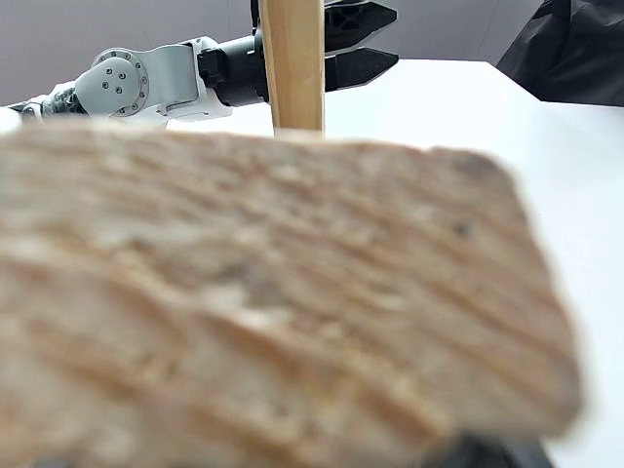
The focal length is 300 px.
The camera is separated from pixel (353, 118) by 22.3 inches.
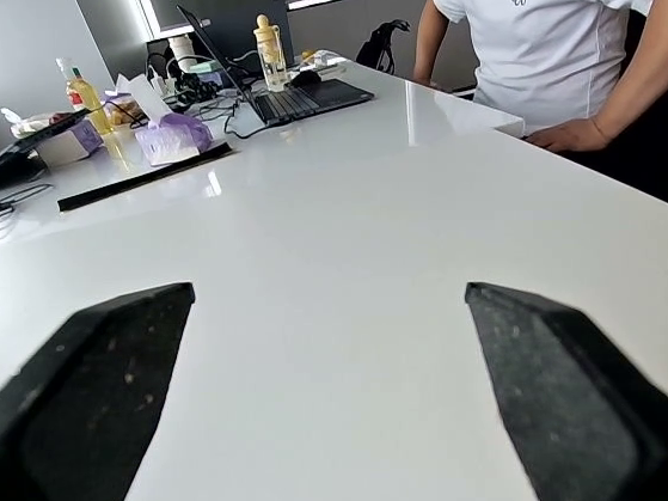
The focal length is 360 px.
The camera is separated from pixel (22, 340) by 11.8 inches.
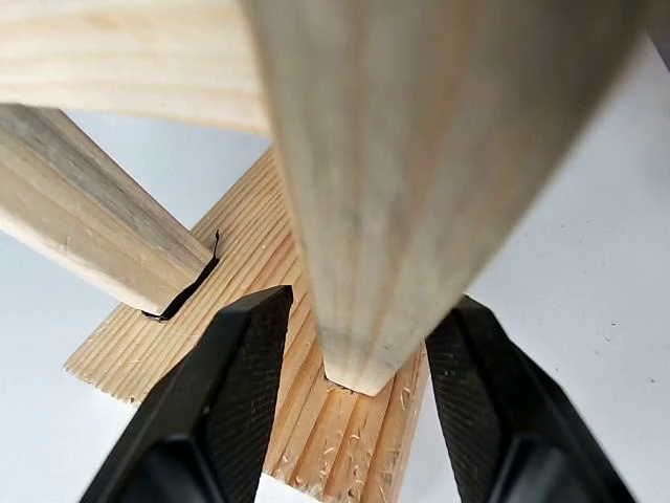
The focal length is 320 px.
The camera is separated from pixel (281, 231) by 6.5 inches.
